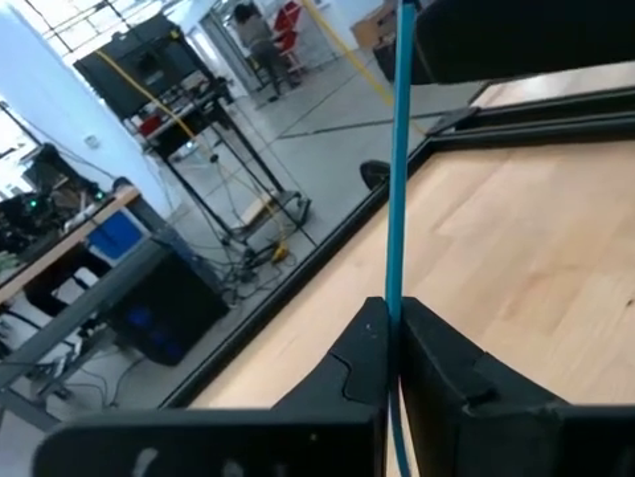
Q1. Let me know the depth of the spot at 156,192. I need it in centimetres. Format: JSON
A1. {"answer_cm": 405}

Q2. which one closer to camera, the spot at 426,343 or the spot at 179,245? Format: JSON
A2. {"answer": "spot at 426,343"}

Q3. what is distance of the spot at 618,236 to the camera
I need it in centimetres. Format: JSON
A3. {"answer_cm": 31}

Q4. Compute the depth of the spot at 8,58 in camera coordinates. I need it in centimetres. Format: JSON
A4. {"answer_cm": 408}

